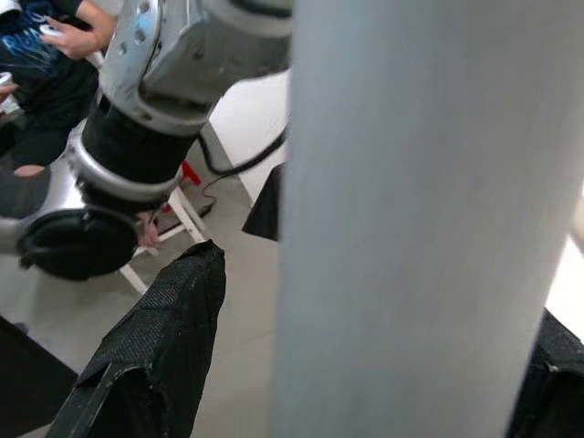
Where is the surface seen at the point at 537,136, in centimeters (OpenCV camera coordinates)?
(3.4, -1.1, 5.1)

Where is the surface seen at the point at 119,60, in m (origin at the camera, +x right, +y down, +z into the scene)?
(-0.079, -0.070, 0.168)

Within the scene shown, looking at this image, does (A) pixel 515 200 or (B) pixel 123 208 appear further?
(B) pixel 123 208

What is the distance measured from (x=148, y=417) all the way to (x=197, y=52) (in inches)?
5.18

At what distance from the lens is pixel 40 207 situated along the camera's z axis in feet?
0.71

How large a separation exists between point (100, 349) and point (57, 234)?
18.0cm

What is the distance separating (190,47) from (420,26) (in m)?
0.12

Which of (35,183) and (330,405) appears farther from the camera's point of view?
(35,183)

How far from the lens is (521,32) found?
48 mm

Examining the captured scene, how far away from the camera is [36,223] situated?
215 millimetres

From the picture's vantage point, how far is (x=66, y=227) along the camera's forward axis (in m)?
0.21

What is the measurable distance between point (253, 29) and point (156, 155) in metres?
0.10

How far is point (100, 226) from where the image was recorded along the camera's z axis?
0.709 ft

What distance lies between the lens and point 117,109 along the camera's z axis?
0.18 m

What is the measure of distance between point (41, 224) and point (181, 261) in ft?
0.56

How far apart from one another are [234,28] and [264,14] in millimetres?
12

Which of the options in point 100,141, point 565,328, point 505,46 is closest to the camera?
point 505,46

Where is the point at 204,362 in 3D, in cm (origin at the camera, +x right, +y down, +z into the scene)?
(-2.0, 3.4, 8.5)

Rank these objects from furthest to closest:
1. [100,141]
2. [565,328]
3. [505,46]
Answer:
[100,141] → [565,328] → [505,46]

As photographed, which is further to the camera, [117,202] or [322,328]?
[117,202]

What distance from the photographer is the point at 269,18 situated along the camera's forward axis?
13.0 centimetres

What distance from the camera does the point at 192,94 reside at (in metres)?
0.18

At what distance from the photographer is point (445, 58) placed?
1.92 inches
